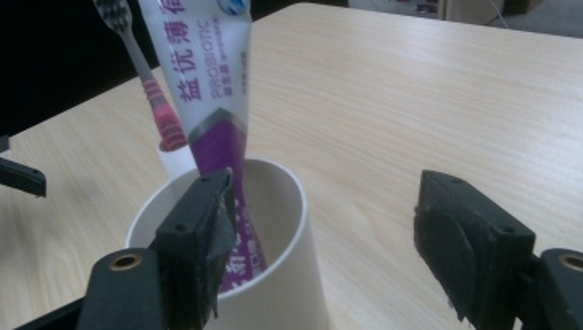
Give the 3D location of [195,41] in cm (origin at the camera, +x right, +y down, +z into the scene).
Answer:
(-3.5, -4.5, 12.7)

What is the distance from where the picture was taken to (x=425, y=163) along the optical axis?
28.2 cm

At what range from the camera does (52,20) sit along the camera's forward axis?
1.677 feet

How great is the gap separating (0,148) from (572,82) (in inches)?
24.88

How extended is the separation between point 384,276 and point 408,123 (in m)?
0.16

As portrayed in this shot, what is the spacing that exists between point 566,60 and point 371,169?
252mm

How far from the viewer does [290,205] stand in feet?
0.55

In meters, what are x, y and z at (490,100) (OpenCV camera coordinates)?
(0.188, -0.061, 0.329)

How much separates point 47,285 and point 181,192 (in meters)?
0.18

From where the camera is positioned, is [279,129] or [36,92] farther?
[36,92]

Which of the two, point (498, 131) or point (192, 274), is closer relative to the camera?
point (192, 274)

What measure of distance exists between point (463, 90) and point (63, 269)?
391mm

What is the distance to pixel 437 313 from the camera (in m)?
0.19

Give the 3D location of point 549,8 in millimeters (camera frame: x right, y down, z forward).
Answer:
(1436, -868, 1934)

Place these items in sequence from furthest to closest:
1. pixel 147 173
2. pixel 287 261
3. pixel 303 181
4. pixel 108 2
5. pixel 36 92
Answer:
pixel 36 92, pixel 147 173, pixel 303 181, pixel 108 2, pixel 287 261

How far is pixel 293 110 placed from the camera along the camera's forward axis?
37.8 centimetres

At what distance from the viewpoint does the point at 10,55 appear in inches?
19.71

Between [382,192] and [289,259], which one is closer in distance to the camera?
[289,259]

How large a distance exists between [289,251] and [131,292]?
0.07m

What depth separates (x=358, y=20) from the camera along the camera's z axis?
53.4 cm

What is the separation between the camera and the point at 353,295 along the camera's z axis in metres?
0.21

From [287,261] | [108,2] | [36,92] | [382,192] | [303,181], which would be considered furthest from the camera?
[36,92]

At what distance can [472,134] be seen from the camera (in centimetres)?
29.8
